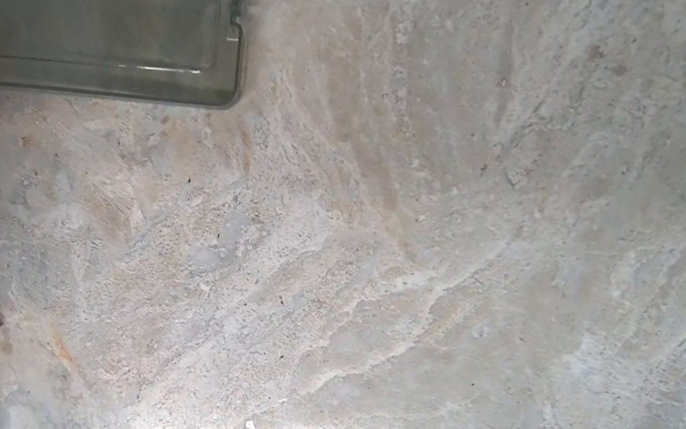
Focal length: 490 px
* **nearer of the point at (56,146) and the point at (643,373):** The point at (643,373).
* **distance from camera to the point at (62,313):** 0.286 m.
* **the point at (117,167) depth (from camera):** 0.288 m.
